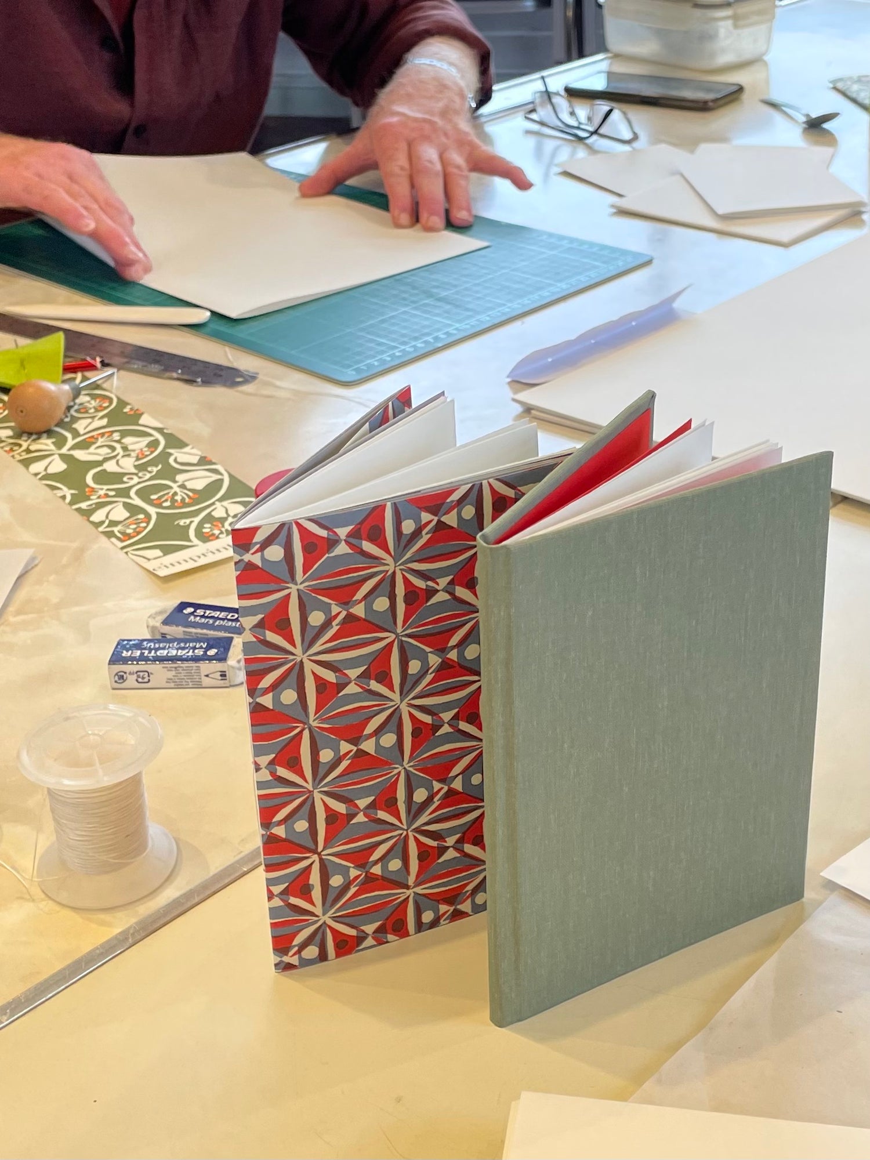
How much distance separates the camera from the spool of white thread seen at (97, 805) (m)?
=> That's 0.714 m.
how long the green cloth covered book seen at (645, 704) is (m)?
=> 0.203 m end to end.
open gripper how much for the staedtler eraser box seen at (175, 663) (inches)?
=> 0.8 in wide.
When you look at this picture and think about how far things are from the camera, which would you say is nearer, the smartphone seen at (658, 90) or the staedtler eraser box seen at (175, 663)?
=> That's the staedtler eraser box.
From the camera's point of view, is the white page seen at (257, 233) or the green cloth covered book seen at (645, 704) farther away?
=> The white page is further away.
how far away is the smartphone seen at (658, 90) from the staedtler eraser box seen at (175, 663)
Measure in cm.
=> About 107.6 cm apart.
